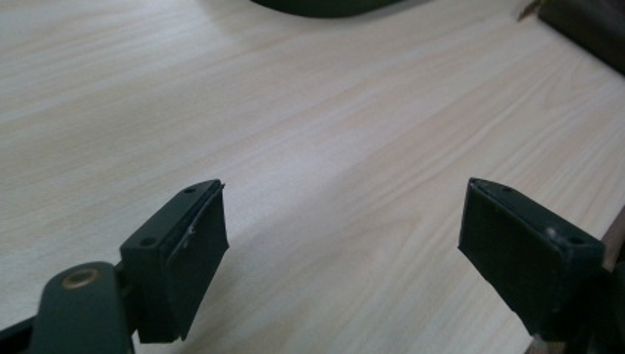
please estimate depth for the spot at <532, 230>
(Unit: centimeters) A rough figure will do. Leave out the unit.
7
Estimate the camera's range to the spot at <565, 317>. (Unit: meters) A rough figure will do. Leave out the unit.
0.07
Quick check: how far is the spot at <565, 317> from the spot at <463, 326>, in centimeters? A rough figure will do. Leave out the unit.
8
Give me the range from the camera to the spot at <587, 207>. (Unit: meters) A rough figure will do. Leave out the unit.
0.18
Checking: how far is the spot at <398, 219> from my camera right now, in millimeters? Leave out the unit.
149
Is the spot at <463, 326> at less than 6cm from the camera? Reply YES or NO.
NO
